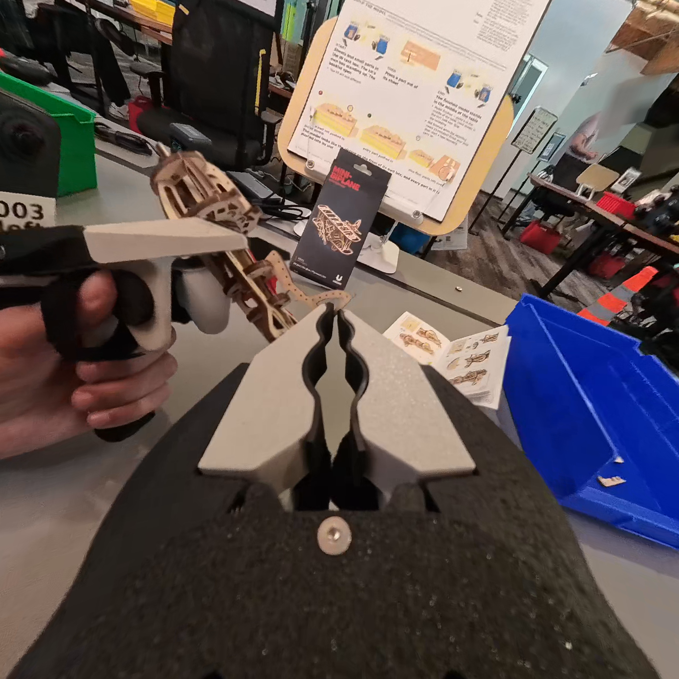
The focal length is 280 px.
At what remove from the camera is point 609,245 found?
3.857m

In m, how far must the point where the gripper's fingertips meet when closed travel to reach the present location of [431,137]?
0.463

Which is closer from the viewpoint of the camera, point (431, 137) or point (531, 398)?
point (531, 398)

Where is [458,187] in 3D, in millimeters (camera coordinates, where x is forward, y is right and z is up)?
(471, 197, 252)

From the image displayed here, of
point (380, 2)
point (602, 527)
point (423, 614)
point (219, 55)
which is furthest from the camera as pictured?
point (219, 55)

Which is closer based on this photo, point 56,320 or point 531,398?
point 56,320

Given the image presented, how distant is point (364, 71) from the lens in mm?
450

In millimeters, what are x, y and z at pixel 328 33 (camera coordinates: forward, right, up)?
(445, -18, 477)

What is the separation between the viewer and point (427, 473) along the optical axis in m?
0.063

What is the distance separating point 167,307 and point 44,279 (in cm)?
6.4

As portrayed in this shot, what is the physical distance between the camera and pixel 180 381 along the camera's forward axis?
0.272 meters

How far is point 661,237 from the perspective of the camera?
6.416 ft

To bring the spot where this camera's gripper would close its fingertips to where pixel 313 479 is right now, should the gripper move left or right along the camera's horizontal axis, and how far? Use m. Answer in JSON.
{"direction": "left", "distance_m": 0.022}

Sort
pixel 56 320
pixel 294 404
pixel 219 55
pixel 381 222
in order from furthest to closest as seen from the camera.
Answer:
1. pixel 381 222
2. pixel 219 55
3. pixel 56 320
4. pixel 294 404

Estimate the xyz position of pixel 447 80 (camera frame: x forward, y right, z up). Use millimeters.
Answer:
(445, 169, 405)

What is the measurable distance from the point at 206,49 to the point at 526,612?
210.1 cm

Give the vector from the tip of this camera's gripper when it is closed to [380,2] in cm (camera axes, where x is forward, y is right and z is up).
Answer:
(28.1, 6.4, 49.8)

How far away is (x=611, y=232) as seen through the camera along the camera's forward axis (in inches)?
83.11

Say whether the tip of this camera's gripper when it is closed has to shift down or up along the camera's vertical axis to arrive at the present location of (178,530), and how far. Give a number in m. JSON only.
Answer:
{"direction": "down", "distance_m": 0.051}

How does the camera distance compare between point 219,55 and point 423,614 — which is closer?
point 423,614

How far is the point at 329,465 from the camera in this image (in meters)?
0.258

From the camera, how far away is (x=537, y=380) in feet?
1.186

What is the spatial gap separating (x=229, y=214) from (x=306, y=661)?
158 millimetres

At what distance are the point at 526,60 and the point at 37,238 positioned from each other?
6.643ft

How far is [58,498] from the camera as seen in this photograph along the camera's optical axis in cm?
18.8

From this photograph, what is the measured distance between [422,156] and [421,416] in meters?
0.515

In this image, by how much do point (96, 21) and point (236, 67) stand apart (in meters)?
1.500
